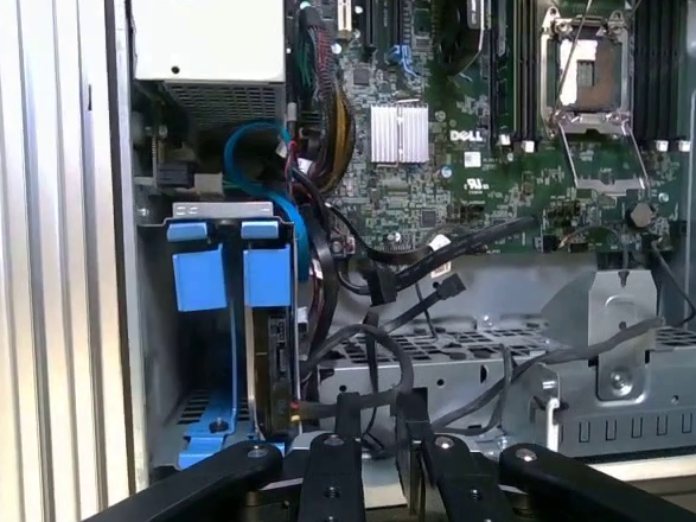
Prompt: The disk at (273, 362) or the perforated drive cage at (460, 351), farther from camera?
Response: The perforated drive cage.

Prompt: The point at (410, 445) or the point at (666, 163), farther from camera?
Response: The point at (666, 163).

Prompt: Can you estimate how far the motherboard at (436, 156) is from the disk at (273, 362)?
Response: Approximately 8.4 in.

Prompt: What's the range from the camera to the point at (363, 89)?
Response: Approximately 13.7 in.

Prompt: Find the distance between the motherboard at (436, 156) and the camera.
Response: Approximately 14.0 in.

